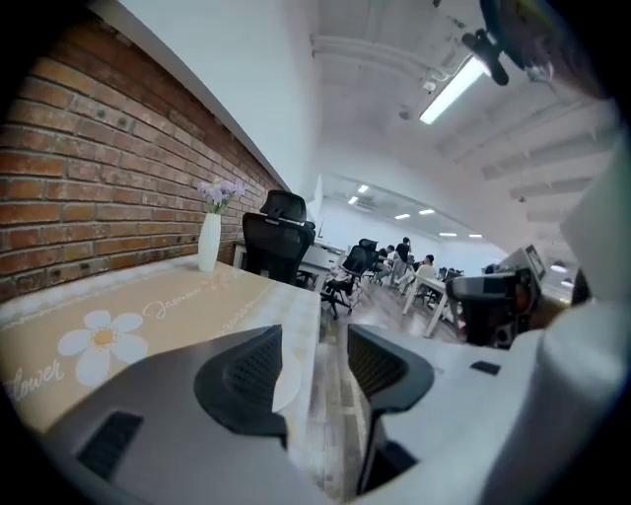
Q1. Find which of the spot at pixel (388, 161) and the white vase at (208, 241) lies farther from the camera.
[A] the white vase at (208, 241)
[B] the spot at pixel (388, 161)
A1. [B] the spot at pixel (388, 161)

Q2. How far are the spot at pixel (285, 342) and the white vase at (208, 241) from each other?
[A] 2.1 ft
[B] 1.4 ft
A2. [B] 1.4 ft

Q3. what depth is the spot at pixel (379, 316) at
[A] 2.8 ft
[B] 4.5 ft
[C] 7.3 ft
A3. [C] 7.3 ft

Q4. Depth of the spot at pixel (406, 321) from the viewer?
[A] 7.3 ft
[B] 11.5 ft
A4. [A] 7.3 ft

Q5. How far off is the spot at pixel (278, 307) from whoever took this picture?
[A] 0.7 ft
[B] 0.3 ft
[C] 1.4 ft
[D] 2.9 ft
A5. [C] 1.4 ft

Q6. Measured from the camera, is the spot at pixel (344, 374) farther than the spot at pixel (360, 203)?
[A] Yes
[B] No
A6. [B] No

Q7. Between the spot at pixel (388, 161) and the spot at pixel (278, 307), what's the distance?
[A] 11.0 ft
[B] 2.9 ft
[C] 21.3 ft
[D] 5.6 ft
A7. [A] 11.0 ft

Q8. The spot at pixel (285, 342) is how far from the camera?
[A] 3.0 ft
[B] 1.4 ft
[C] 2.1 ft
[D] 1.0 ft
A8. [D] 1.0 ft

